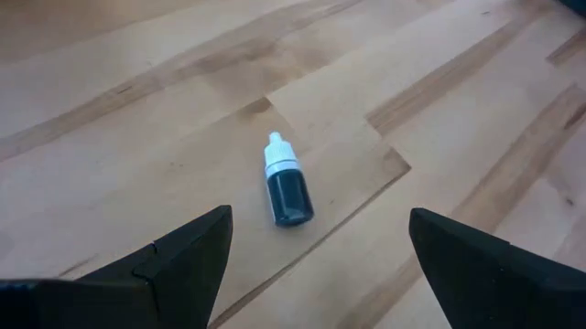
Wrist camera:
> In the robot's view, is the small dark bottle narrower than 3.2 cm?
Yes.
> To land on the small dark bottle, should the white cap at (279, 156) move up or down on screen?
down
